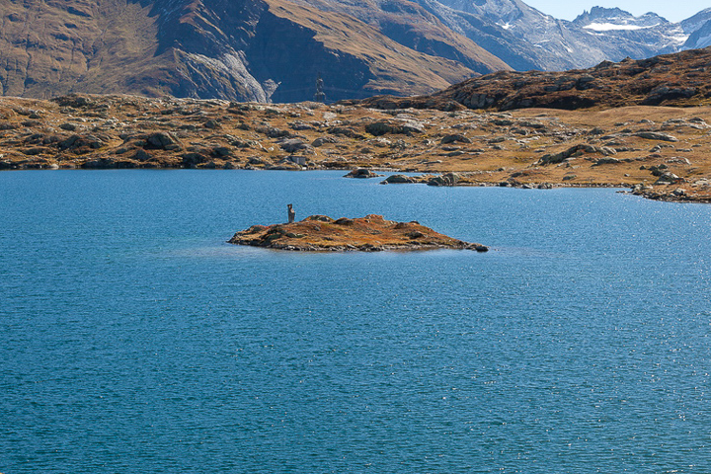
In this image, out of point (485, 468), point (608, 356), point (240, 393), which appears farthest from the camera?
point (608, 356)

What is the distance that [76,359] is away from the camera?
65.5m

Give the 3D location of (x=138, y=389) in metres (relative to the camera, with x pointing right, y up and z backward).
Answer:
(-16.06, -11.33, -58.52)

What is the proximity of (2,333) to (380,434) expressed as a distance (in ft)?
135

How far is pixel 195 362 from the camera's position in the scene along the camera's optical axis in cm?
6555

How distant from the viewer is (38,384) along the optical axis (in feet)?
193

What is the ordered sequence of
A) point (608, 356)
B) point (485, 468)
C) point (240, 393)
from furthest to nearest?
point (608, 356), point (240, 393), point (485, 468)

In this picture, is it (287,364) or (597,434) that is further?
(287,364)

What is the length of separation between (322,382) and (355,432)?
10.2m

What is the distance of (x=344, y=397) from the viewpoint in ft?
190

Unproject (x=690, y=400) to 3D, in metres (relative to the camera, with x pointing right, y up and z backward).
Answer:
(23.76, -11.66, -58.64)

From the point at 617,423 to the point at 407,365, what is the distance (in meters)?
17.8

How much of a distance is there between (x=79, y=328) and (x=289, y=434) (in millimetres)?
34164

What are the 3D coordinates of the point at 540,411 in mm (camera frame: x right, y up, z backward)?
(12641, -11971, -55825)

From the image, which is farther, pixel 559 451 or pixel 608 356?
pixel 608 356

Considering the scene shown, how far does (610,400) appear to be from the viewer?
58.3m

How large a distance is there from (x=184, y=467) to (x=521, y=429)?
21.8 m

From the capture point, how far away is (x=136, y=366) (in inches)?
2532

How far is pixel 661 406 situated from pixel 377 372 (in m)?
20.6

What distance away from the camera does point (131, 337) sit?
241 feet

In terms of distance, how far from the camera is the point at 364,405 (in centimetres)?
5638

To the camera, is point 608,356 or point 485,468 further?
point 608,356

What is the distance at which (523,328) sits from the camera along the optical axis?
78.9 m
